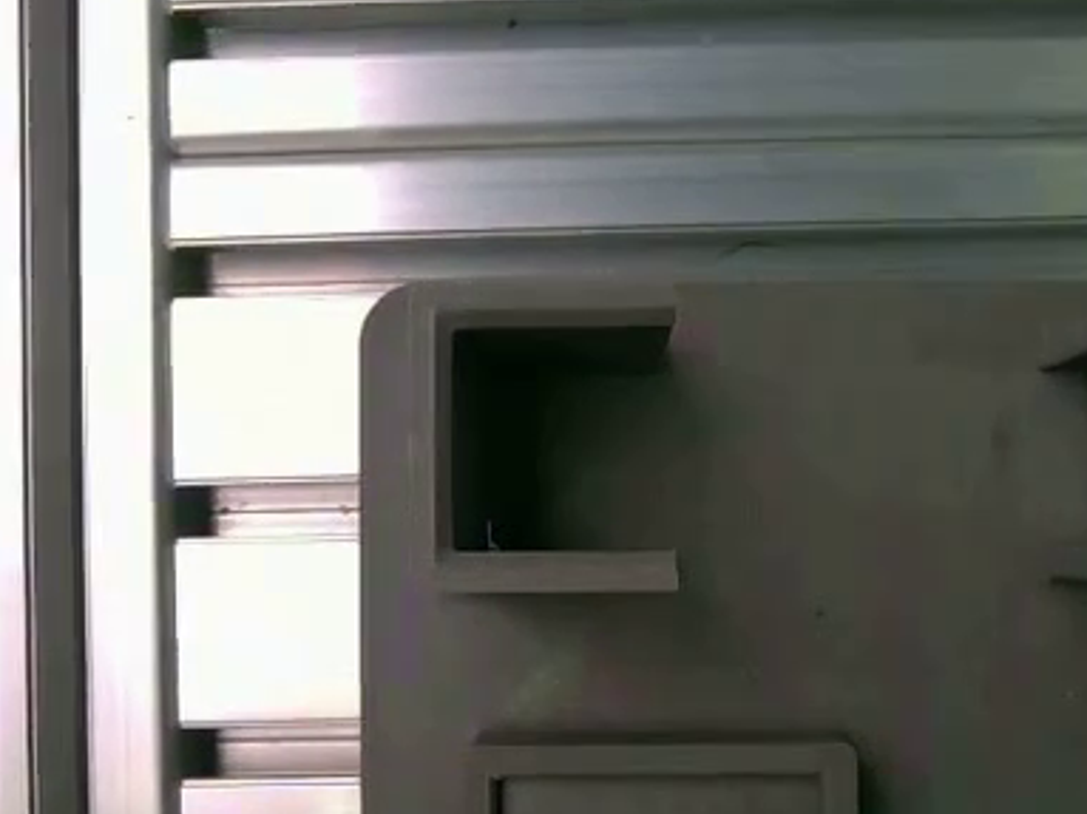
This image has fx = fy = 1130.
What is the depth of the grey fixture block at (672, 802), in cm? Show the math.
Physical size ≈ 5.7 cm
Edge pixels: (475, 802), (858, 802)
Size in the image = 858 − 475 = 383 px
Depth = focal length × physical size ÷ size in the image = 1130 × 5.7 ÷ 383 = 16.8 cm
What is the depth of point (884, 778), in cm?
17.8
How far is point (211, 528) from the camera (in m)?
0.19
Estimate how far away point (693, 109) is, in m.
0.19
